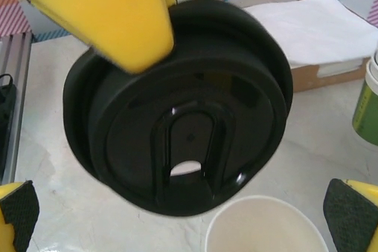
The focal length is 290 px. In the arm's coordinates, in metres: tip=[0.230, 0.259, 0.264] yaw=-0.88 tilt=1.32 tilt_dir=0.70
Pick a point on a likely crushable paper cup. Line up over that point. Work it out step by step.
Likely crushable paper cup: at (265, 238)
Spot straight below the gripper: (183, 225)
Error right in the image ≈ 0.074 m
Error up in the image ≈ 0.070 m, after correcting for the viewing angle (in raw pixels, the point is below the landing spot)
Image right, in the arm's axes = (cos(yaw), sin(yaw)) = (cos(-0.88), sin(-0.88)) = (0.637, -0.771)
Image up, in the arm's axes = (-sin(yaw), cos(yaw)) = (0.771, 0.637)
Move = error right × image right + error up × image up = 0.074 × (0.637, -0.771) + 0.070 × (0.771, 0.637) = (0.101, -0.012) m
Goal = tip + move = (0.230, 0.259) + (0.101, -0.012) = (0.331, 0.247) m
Distance to move = √(0.101² + (-0.012)²) = 0.102 m
Already lined up (within 0.02 m)? 0.102 ≥ 0.02, so no
